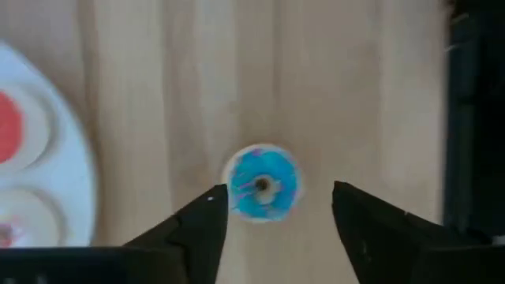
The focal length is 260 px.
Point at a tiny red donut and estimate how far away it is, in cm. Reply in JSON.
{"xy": [11, 117], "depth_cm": 14.3}
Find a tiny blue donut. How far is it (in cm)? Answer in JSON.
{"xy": [262, 178], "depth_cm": 15.7}
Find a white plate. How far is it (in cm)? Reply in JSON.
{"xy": [60, 174], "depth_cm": 15.0}
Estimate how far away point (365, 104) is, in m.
0.175
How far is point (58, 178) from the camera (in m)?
0.150
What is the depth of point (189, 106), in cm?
16.6
